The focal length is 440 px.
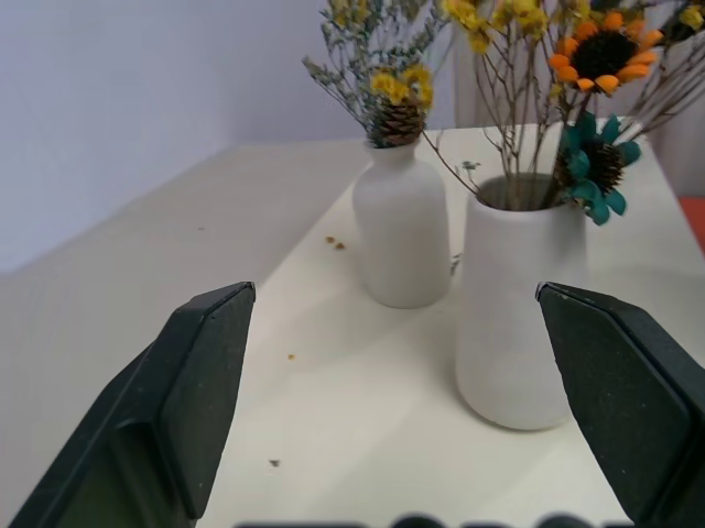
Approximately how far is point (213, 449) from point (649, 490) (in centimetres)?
7.2

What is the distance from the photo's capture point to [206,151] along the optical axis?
893 mm

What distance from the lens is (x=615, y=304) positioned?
0.080m

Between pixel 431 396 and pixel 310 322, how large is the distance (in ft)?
0.446

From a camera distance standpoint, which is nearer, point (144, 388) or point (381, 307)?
point (144, 388)

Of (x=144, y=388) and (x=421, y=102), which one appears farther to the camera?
(x=421, y=102)

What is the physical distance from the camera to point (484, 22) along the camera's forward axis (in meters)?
0.176

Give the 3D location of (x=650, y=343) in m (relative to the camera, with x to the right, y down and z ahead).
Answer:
(0.048, 0.013, 0.069)

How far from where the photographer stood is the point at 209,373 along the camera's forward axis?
75 mm

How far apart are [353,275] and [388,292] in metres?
0.071

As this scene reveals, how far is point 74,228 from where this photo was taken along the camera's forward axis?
25.41 inches

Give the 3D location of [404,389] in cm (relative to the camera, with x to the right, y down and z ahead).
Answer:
(3.6, 8.6, 30.1)

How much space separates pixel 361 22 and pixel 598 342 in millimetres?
244

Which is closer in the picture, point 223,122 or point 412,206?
point 412,206

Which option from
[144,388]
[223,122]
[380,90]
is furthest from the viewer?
[223,122]

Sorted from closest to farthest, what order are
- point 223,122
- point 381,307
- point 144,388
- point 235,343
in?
1. point 144,388
2. point 235,343
3. point 381,307
4. point 223,122

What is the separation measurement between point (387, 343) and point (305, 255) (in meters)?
0.178

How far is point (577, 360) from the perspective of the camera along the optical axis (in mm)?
86

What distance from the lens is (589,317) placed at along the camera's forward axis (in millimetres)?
81

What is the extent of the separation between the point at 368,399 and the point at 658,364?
0.249m

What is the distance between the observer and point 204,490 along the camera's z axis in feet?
0.237

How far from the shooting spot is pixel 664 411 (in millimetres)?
63

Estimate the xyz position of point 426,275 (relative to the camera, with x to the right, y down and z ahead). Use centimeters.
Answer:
(6.1, 0.8, 36.1)
